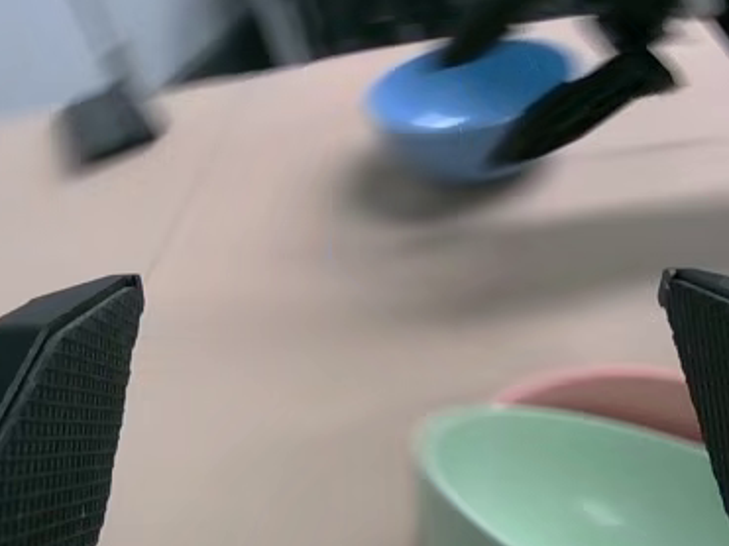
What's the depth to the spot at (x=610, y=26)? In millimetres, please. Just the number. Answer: 340
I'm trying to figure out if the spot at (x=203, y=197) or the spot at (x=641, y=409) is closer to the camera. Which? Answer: spot at (x=641, y=409)
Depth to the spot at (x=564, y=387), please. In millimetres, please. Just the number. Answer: 264
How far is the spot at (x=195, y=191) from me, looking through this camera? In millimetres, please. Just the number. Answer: 550
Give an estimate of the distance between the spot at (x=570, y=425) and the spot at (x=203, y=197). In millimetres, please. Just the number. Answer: 359
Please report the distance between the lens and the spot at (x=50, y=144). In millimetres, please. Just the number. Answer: 686
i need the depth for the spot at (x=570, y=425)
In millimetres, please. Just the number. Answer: 242
